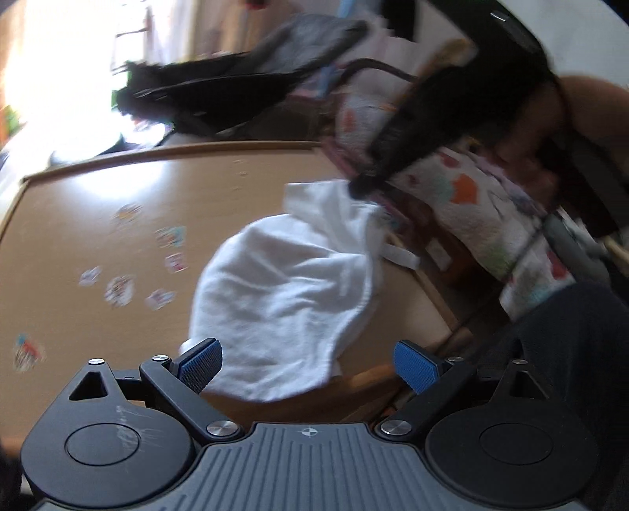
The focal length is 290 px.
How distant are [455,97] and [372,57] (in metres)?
1.949

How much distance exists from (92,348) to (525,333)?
42.3 cm

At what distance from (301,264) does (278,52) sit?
1.089m

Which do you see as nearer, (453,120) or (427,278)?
(453,120)

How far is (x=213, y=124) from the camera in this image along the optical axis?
74.3cm

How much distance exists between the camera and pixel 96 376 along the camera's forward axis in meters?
0.076

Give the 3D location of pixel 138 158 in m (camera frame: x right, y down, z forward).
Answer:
(-0.243, -0.161, 0.342)

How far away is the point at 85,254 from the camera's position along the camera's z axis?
0.217m

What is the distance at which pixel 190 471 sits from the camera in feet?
0.149

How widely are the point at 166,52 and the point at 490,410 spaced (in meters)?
2.128

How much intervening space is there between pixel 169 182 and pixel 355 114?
93.6cm

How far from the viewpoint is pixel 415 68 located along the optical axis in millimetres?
1488

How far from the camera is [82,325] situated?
0.574 feet

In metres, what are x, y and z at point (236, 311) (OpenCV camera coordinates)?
(-0.056, 0.028, 0.215)

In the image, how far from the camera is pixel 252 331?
209mm

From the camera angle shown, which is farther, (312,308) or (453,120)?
(312,308)

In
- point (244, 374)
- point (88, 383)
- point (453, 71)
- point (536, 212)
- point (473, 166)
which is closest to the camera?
point (88, 383)

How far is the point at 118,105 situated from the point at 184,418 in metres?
0.807

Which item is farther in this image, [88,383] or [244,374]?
[244,374]

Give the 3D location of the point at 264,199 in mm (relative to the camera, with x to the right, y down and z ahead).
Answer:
(-53, -85, 329)

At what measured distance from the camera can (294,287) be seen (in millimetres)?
245

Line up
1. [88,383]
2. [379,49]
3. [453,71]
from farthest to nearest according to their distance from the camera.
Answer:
[379,49] > [453,71] > [88,383]

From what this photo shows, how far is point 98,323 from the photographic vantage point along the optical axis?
181 millimetres
